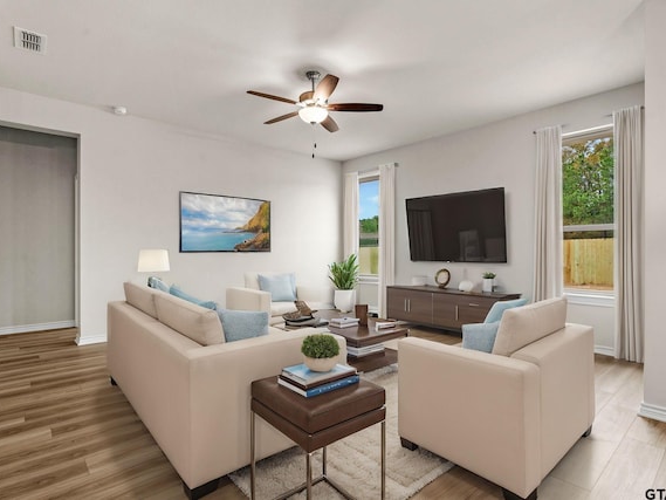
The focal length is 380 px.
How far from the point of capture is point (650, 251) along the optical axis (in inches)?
105

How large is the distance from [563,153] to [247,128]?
4.03 m

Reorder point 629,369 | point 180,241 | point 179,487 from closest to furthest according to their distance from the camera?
point 179,487, point 629,369, point 180,241

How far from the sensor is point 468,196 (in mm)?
5295

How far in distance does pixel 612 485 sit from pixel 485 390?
83cm

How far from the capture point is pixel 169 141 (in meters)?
5.17

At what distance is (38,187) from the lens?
519 cm

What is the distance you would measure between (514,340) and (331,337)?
34.1 inches

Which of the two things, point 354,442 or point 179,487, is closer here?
point 179,487

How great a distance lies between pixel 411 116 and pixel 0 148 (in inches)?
209

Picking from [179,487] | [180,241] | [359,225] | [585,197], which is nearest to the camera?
[179,487]

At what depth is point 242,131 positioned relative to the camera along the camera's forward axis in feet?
17.9

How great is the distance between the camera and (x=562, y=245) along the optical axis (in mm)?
4483

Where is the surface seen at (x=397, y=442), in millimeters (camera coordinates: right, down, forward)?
(368, 1102, 2213)

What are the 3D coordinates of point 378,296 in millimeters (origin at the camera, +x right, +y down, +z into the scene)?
(778, 802, 6599)

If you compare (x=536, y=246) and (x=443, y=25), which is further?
(x=536, y=246)

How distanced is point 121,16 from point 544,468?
3822 mm

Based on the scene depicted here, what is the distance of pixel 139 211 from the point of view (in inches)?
193

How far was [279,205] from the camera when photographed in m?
6.35

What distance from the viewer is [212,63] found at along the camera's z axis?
3.48 m

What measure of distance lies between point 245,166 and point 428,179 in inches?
112

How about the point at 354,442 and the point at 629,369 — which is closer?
the point at 354,442

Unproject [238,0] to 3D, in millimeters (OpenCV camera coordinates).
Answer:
(-646, -1694, 2606)
